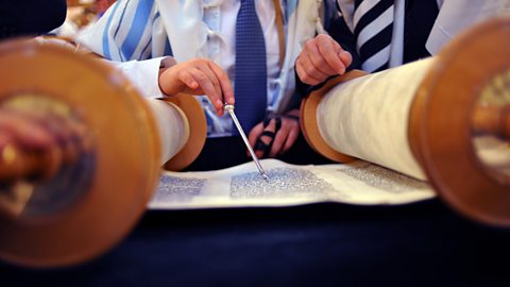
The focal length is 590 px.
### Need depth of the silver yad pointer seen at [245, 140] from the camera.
That's 42.6 in.

